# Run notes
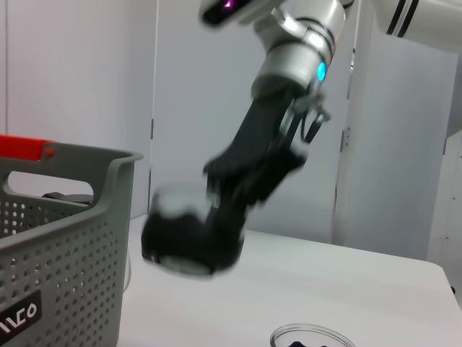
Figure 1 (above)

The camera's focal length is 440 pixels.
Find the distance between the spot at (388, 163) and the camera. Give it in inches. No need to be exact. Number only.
36
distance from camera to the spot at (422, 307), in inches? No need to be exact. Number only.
23
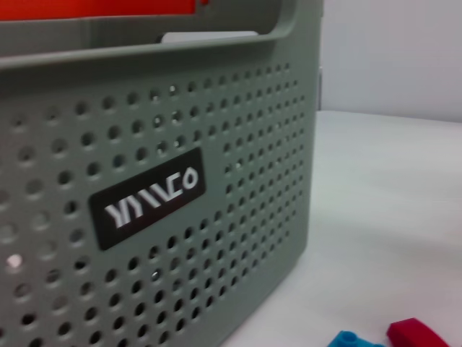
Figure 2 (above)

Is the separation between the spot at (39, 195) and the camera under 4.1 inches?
Nope
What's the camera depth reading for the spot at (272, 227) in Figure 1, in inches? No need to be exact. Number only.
36
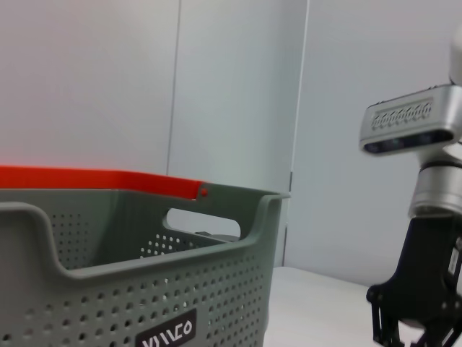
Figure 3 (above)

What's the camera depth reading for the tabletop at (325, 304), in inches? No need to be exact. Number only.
29
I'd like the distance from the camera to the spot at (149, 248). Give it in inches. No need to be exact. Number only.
21
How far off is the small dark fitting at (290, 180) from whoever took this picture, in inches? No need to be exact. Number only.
38
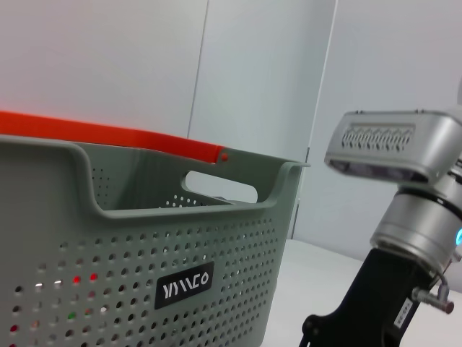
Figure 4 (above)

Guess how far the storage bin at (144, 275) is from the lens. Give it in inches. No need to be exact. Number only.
11
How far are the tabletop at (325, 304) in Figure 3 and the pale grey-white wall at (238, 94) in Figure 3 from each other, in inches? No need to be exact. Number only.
15
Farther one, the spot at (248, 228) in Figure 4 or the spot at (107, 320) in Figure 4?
spot at (248, 228) in Figure 4
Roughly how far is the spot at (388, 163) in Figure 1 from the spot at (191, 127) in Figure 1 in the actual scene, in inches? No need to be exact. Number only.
16
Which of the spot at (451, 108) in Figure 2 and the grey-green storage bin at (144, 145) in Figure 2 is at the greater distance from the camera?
spot at (451, 108) in Figure 2
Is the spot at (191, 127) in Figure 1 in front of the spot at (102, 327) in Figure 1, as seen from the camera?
Nope
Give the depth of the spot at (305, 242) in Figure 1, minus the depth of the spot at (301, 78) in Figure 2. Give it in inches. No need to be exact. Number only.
24
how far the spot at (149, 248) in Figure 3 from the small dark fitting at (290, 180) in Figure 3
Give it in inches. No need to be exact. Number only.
19
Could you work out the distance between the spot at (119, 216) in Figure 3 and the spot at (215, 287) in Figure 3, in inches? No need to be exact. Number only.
10
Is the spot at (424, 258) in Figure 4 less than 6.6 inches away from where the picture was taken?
Nope
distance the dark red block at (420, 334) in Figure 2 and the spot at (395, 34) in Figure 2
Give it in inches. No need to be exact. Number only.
24
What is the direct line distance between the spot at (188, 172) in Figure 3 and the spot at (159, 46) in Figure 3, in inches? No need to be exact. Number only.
8
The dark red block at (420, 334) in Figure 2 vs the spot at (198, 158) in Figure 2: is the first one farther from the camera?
Yep
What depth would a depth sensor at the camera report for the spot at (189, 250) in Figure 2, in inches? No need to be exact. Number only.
8
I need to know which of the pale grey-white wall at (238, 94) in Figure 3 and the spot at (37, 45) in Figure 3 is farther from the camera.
pale grey-white wall at (238, 94) in Figure 3
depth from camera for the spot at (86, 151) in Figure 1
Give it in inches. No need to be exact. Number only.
18
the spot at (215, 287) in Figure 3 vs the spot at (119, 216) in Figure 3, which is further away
spot at (119, 216) in Figure 3
